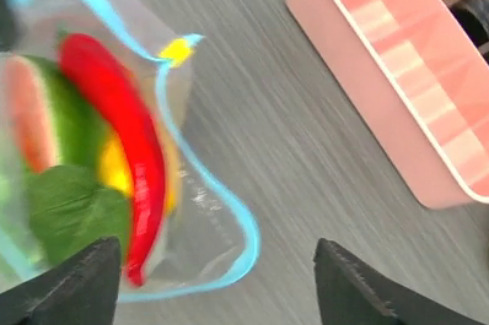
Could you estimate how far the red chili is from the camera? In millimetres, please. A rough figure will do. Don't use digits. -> Two hundred forty-five millimetres
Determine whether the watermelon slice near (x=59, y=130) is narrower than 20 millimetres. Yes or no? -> No
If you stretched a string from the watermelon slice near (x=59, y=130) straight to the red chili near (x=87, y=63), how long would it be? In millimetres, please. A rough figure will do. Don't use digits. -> Thirty-eight millimetres
